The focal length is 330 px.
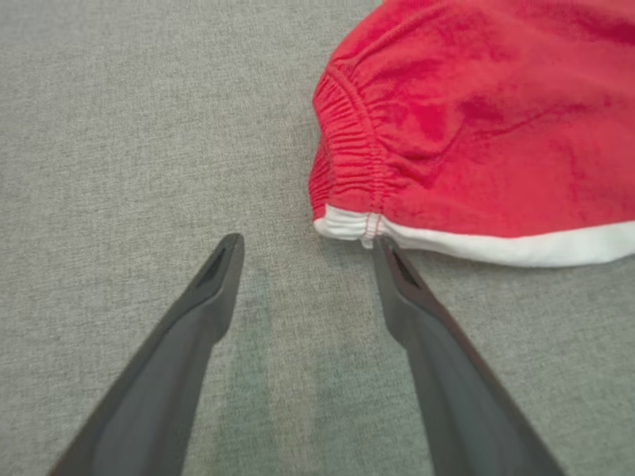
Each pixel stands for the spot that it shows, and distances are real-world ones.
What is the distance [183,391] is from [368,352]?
0.08 metres

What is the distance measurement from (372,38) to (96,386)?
167mm

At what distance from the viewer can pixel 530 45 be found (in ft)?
0.40

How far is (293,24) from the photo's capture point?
178 millimetres

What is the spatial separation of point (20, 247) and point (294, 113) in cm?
13.8

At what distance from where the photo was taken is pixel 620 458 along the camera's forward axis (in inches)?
4.77

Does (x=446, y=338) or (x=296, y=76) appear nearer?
(x=446, y=338)

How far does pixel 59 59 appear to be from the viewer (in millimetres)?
167

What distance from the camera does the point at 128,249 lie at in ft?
0.43

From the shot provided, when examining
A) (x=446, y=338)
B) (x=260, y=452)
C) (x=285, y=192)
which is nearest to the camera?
(x=446, y=338)

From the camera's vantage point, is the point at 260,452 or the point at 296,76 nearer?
the point at 260,452

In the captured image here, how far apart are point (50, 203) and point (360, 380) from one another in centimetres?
15.4

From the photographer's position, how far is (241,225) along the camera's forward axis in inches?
5.36

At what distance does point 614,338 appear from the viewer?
13.1 centimetres

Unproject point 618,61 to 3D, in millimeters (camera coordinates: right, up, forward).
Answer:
(125, 73, 130)

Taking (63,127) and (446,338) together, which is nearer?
(446,338)

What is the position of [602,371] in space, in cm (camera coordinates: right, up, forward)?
(11.1, -5.2, 12.8)

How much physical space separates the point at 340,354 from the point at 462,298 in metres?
0.05

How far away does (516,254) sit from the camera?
0.12 m

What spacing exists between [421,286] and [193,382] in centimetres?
5.9

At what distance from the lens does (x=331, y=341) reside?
12.5 cm

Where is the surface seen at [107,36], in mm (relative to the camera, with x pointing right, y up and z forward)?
(-123, 119, 174)

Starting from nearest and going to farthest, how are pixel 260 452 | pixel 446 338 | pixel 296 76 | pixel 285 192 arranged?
pixel 446 338 < pixel 260 452 < pixel 285 192 < pixel 296 76
